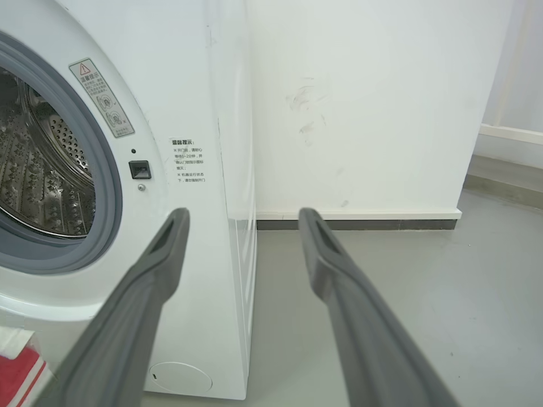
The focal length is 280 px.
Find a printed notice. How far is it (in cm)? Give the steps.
Pixel: (189, 165)
Edge pixels: (187, 139), (189, 183)
Apparent size = √((189 - 187)² + (183 - 139)²) = 44 px
Real size ≈ 4.6 cm
Distance from the camera = focal length × real size / apparent size = 280 × 4.6 / 44 = 29.3 cm
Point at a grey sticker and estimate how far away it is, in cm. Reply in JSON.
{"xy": [84, 69], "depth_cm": 27.2}
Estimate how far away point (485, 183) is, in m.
1.16
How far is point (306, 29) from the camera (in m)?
0.73
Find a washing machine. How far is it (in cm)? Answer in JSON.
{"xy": [67, 109], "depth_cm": 29.0}
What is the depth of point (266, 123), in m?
0.86
